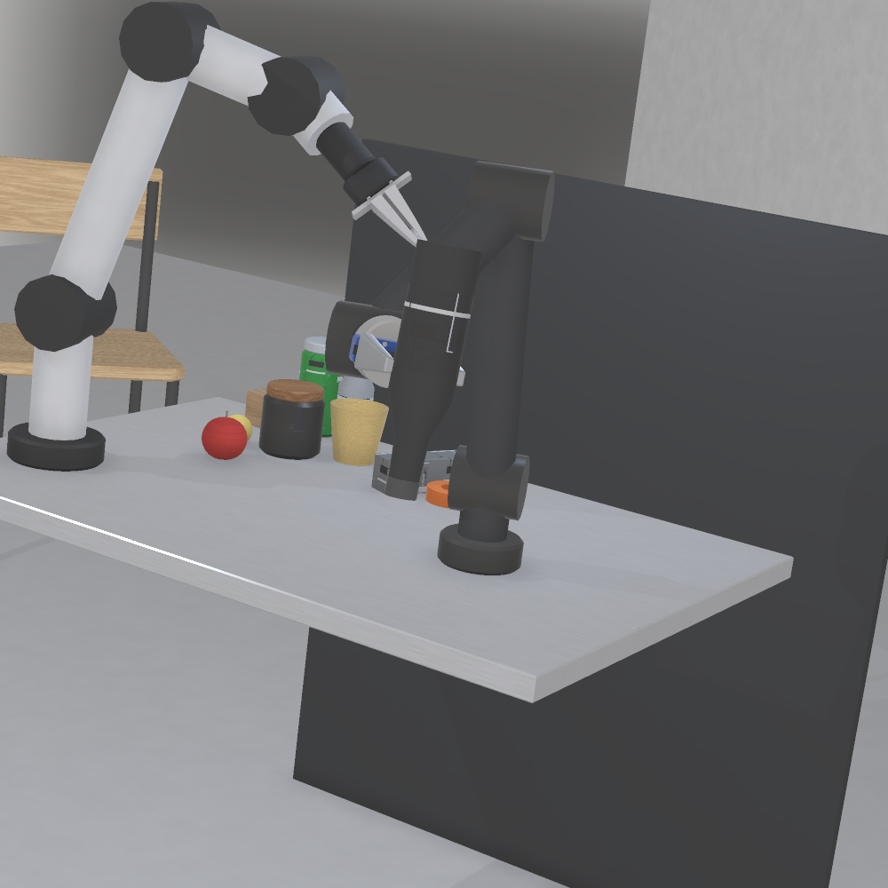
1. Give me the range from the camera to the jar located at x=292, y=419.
2.73 m
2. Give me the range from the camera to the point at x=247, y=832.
3.28 m
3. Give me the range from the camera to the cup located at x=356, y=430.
2.73 m
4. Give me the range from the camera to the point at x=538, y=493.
2.73 m
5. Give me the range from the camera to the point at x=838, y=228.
2.82 m
